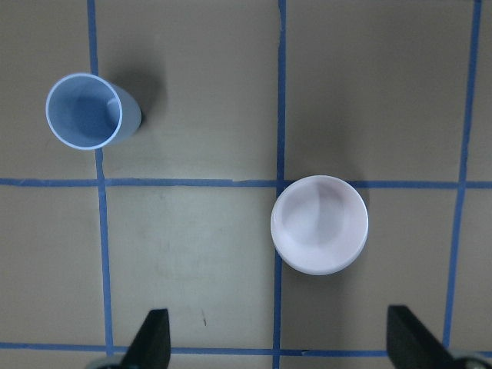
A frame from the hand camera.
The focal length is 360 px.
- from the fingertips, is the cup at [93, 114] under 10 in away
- no
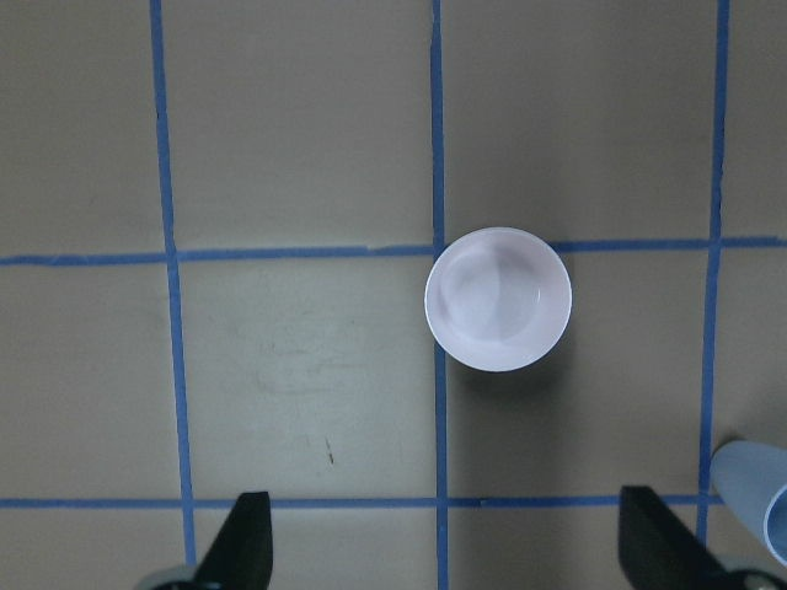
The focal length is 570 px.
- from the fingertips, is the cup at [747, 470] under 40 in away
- yes
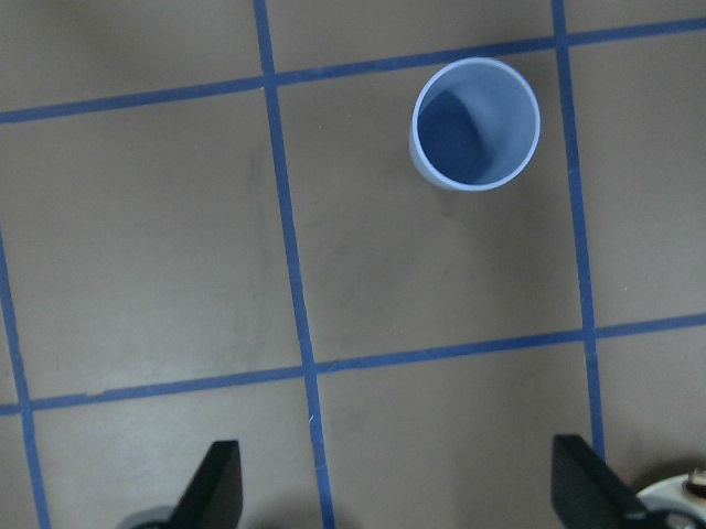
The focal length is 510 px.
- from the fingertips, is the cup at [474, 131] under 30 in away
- yes
